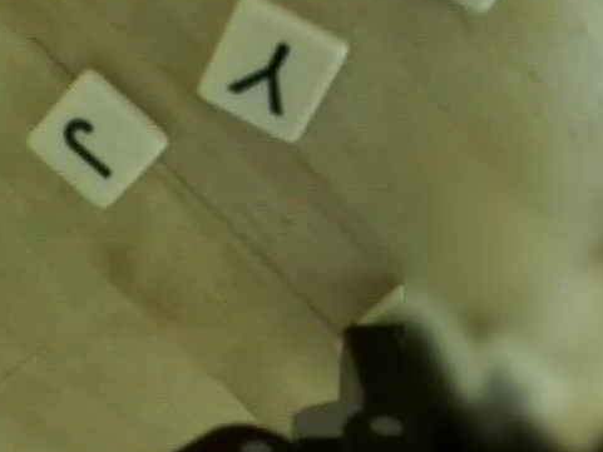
Operator: Has the spot at (408, 24) got more than 250 mm of space between it and the camera?
Robot: no
Operator: Depth estimate for the small square cream-coloured tile located at (384, 306), please.
Robot: approx. 174 mm
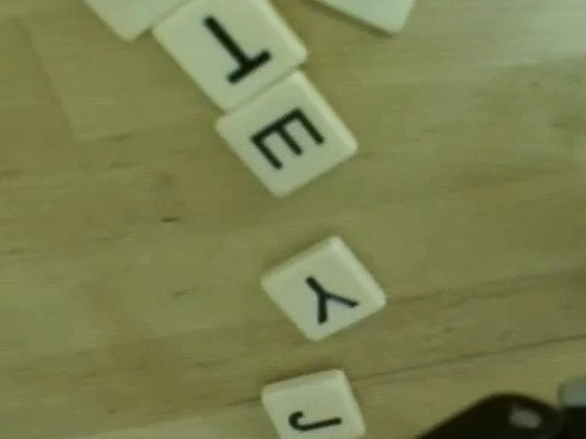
Operator: Has the spot at (129, 283) got more than 360 mm of space between it and the camera?
Robot: no
Operator: Depth estimate for the spot at (555, 430), please.
Robot: approx. 113 mm
